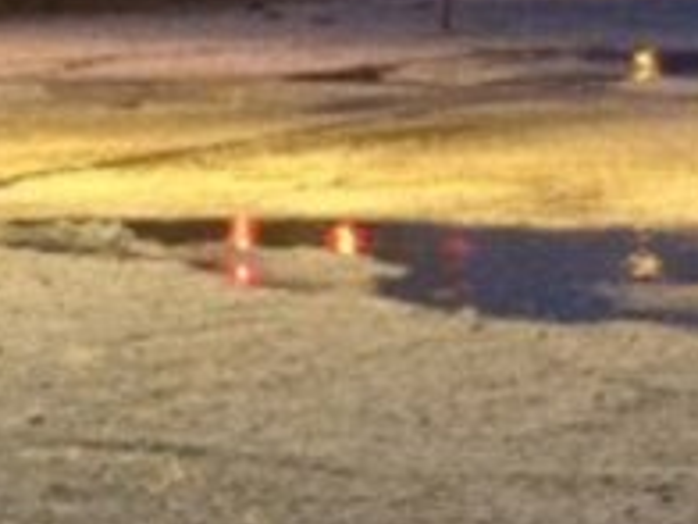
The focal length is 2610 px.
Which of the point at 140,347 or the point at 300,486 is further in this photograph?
the point at 140,347

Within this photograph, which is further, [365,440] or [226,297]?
[226,297]

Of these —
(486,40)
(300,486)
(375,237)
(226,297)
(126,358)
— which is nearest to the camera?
(300,486)

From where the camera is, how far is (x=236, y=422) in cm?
1100

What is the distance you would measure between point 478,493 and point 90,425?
212cm

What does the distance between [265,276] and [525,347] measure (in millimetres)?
3525

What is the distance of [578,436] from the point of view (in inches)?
417

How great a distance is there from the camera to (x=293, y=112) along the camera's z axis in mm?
33040

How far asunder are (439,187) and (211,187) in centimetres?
203

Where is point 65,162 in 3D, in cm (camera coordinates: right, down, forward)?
(-283, -100, 2597)

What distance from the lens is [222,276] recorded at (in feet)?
53.1

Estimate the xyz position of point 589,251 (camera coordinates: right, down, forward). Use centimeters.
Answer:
(159, -7, 1732)

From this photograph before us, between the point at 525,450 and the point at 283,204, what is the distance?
10878 mm

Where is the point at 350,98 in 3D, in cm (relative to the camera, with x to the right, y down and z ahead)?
(2, -225, 3581)

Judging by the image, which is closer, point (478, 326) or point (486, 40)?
point (478, 326)

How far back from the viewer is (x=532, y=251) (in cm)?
1737

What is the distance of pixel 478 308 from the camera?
47.9 ft

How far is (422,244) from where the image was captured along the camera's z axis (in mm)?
17963

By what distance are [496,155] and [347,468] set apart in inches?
626

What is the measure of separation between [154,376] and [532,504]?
3298mm

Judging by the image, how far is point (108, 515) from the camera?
30.3 ft

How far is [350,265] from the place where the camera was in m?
16.7

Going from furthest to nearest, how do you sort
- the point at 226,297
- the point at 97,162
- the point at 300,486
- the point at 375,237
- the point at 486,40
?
the point at 486,40
the point at 97,162
the point at 375,237
the point at 226,297
the point at 300,486
